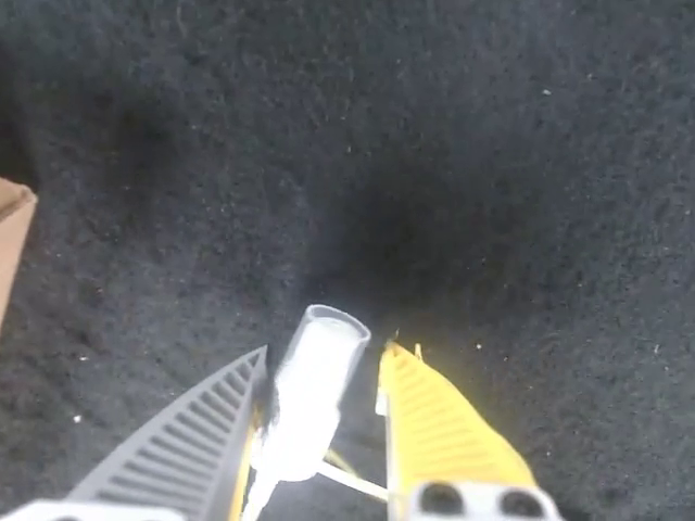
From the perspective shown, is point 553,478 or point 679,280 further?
point 553,478

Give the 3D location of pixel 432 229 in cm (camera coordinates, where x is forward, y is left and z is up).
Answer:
(11.9, -2.4, 0.6)

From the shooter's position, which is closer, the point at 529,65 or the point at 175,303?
the point at 529,65

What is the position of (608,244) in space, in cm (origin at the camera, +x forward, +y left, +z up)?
(12.4, -6.8, 0.3)

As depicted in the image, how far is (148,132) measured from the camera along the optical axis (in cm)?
10.4

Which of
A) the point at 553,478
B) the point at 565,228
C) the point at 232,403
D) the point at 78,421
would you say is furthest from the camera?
the point at 553,478

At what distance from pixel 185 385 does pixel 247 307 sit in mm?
33

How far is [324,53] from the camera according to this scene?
0.097 m

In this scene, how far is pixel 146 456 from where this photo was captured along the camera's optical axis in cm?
8.4

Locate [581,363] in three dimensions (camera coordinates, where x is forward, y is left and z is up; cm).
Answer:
(14.3, -7.1, -3.1)

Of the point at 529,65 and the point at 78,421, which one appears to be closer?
the point at 529,65

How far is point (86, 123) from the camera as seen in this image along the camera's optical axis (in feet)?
0.337

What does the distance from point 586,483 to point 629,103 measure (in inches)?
5.20

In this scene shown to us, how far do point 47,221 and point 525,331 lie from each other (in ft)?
0.406

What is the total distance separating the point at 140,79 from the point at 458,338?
10.0cm

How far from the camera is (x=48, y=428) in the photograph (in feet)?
0.484

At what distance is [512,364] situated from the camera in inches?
5.61

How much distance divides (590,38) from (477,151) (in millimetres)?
30

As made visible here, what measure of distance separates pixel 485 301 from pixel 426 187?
0.038 m

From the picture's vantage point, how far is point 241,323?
130mm

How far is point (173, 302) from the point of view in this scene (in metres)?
0.125

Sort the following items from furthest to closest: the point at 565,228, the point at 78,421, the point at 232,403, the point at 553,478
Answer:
the point at 553,478
the point at 78,421
the point at 565,228
the point at 232,403

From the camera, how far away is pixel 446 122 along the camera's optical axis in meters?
0.106
